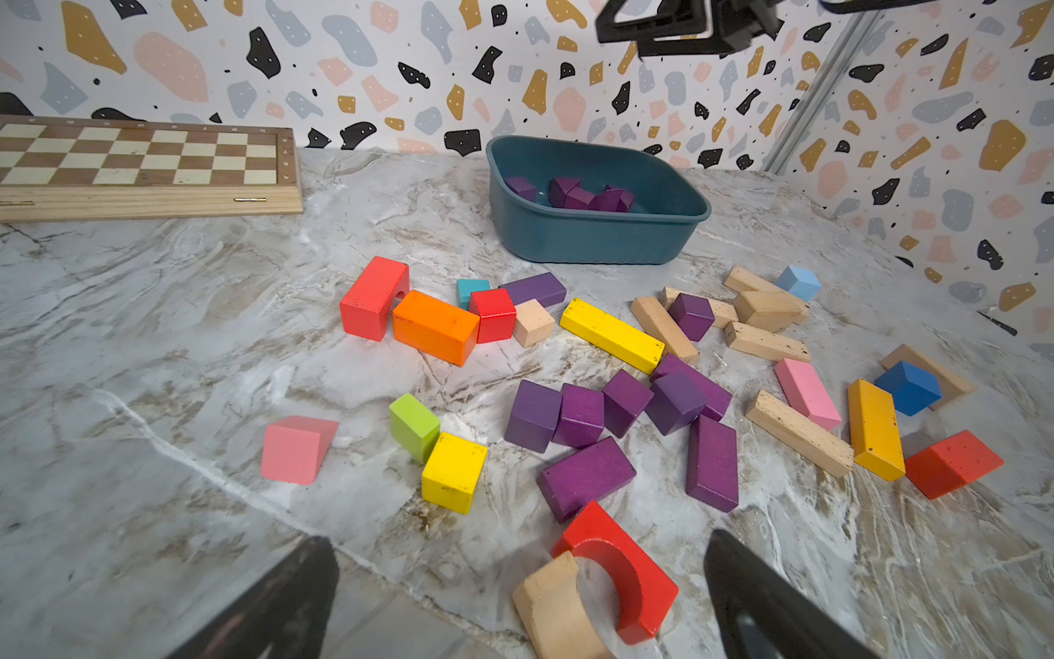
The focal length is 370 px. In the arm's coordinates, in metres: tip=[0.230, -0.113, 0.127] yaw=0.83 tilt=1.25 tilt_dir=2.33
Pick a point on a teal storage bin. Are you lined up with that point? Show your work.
Teal storage bin: pixel (547, 234)
Going straight down, the gripper lands at: (473, 634)
Offset right in the image ≈ 0.042 m
Offset up in the image ≈ 0.293 m
Image right, in the arm's axes = (cos(yaw), sin(yaw)) = (cos(0.83), sin(0.83)) = (0.675, 0.738)
Image up, in the arm's axes = (-sin(yaw), cos(yaw)) = (-0.738, 0.675)
Move = offset right · image right + offset up · image up = 0.042 · (0.675, 0.738) + 0.293 · (-0.738, 0.675) = (-0.188, 0.229) m
Target = tip + move = (0.230, -0.113) + (-0.188, 0.229) = (0.042, 0.116) m
Distance to move = √((-0.188)² + 0.229²) = 0.296 m
Lined up (within 0.02 m)? 0.296 ≥ 0.02, so no
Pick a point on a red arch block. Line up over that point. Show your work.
Red arch block: pixel (594, 539)
Going straight down, the gripper lands at: (473, 634)
Offset right in the image ≈ 0.057 m
Offset up in the image ≈ 0.036 m
Image right, in the arm's axes = (cos(yaw), sin(yaw)) = (cos(0.83), sin(0.83)) = (0.675, 0.738)
Image up, in the arm's axes = (-sin(yaw), cos(yaw)) = (-0.738, 0.675)
Move = offset right · image right + offset up · image up = 0.057 · (0.675, 0.738) + 0.036 · (-0.738, 0.675) = (0.012, 0.066) m
Target = tip + move = (0.230, -0.113) + (0.012, 0.066) = (0.242, -0.047) m
Distance to move = √(0.012² + 0.066²) = 0.067 m
Lined up already (within 0.02 m)? 0.067 ≥ 0.02, so no
